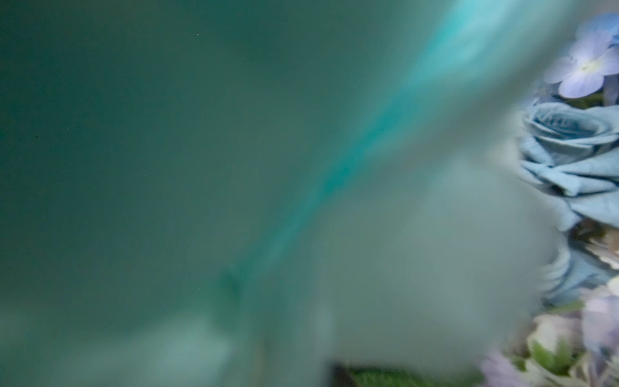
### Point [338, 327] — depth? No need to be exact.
Point [338, 327] sits about 87 mm away.

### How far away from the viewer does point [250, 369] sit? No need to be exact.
Estimated at 61 mm.

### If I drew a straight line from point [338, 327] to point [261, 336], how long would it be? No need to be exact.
Around 32 mm, point to point.

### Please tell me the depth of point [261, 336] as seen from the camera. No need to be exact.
About 91 mm from the camera.

